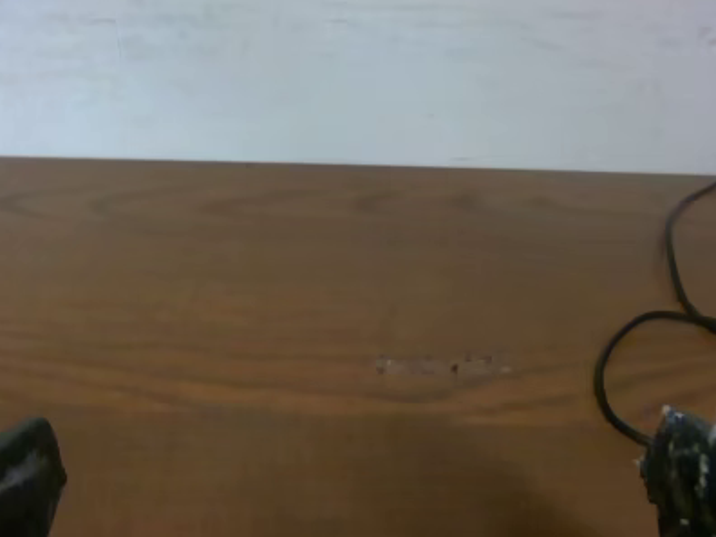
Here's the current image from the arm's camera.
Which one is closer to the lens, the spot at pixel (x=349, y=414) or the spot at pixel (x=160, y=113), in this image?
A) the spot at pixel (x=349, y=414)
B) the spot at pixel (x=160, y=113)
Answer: A) the spot at pixel (x=349, y=414)
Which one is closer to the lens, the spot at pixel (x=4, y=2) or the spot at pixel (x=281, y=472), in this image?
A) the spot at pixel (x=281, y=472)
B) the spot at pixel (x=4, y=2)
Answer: A) the spot at pixel (x=281, y=472)
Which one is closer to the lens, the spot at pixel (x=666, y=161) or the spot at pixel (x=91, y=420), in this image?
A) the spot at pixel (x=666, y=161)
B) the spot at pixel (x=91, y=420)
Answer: B) the spot at pixel (x=91, y=420)
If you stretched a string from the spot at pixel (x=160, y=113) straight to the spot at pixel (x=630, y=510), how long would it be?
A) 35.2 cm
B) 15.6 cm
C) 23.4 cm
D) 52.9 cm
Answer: D) 52.9 cm
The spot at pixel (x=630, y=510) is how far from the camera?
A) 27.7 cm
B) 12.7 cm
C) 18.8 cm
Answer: A) 27.7 cm
